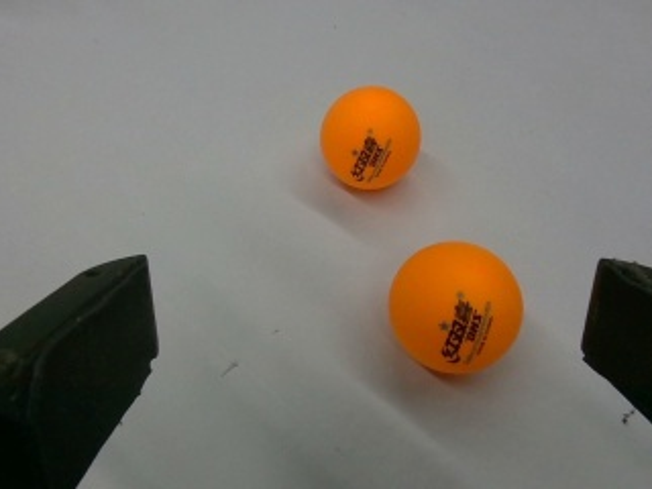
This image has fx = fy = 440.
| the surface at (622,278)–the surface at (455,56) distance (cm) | 20.5 |
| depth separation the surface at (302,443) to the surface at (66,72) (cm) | 9.4 |
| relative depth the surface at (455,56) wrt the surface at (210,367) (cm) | 10.5 |
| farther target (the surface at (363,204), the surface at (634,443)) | surface at (363,204) |
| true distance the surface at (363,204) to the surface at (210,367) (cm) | 8.8 |
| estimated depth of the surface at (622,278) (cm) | 7.9 |
